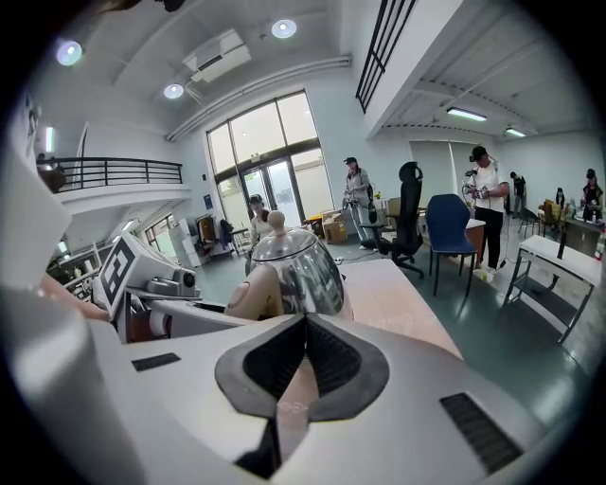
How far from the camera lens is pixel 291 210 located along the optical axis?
4.114 meters

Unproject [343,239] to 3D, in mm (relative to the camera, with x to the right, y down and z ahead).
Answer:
(864, -53, 3193)

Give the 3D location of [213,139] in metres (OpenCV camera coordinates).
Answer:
(-3.116, -3.459, 3.752)

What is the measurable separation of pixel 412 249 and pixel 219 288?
9.706ft

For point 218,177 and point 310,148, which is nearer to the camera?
point 310,148

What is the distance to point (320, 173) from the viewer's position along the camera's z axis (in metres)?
3.744

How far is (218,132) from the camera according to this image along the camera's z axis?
3.671 meters

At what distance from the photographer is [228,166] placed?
3933mm

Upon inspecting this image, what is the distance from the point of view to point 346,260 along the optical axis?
7.540 ft

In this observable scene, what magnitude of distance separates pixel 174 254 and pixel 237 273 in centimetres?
356.2

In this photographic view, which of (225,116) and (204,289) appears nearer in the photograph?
(204,289)

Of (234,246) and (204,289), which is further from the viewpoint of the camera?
(234,246)

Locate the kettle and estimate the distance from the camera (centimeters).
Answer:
(293, 271), 15.2 centimeters

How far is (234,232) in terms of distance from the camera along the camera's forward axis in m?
3.827

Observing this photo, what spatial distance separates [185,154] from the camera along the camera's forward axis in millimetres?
3710

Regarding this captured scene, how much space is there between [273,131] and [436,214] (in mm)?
4447

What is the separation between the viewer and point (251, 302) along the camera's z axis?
11.9 centimetres

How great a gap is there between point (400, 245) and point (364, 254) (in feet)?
3.761
